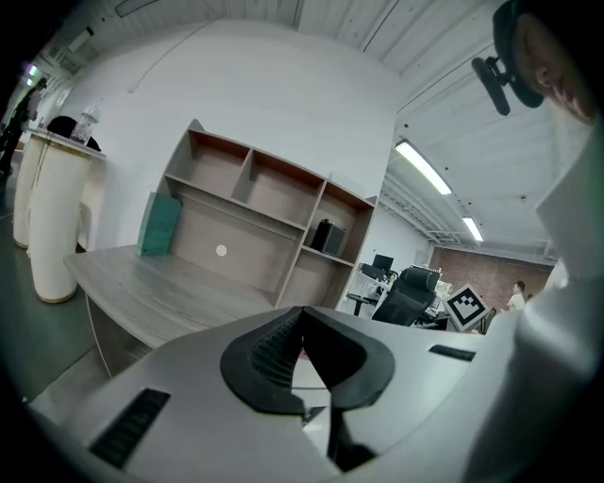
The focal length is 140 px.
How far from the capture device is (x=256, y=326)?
7.4 centimetres

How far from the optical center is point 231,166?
1.881 feet

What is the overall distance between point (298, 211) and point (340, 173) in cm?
29.9

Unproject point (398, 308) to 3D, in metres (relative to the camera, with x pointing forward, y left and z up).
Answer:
(1.091, -0.907, -0.630)

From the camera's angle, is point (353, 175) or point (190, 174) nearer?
point (190, 174)

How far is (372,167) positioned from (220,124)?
2.761ft

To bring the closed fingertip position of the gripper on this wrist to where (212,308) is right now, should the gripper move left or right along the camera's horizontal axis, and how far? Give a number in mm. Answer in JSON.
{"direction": "left", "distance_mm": 274}

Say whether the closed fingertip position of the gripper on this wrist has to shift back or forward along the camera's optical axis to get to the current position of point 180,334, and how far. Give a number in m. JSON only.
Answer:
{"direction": "forward", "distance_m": 0.117}

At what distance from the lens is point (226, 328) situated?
69 mm

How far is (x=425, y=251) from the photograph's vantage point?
4.125m

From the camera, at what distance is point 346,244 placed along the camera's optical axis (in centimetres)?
69.2

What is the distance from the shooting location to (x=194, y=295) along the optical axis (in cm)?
37.8

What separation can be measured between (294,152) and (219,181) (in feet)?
1.244

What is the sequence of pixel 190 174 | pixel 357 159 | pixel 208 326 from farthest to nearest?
1. pixel 357 159
2. pixel 190 174
3. pixel 208 326

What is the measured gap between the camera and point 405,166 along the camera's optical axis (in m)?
2.028

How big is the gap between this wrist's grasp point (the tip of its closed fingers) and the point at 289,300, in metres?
0.586

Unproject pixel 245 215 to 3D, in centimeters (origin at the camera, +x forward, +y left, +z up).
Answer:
(59.6, 23.8, 10.7)

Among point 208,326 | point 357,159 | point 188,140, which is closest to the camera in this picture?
point 208,326

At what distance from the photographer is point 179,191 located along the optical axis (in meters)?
0.520

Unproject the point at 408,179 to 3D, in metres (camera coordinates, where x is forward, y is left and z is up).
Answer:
(2.312, -2.136, 1.196)

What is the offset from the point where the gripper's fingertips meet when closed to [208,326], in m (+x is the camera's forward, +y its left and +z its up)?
(0.182, 0.242, -0.168)

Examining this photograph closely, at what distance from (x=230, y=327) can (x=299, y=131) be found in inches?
32.04

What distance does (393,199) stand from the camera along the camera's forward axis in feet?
10.951

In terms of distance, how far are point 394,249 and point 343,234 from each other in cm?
421.1

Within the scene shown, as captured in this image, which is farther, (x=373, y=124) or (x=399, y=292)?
(x=399, y=292)

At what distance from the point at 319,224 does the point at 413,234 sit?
494.2 centimetres

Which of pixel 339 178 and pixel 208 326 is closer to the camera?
pixel 208 326
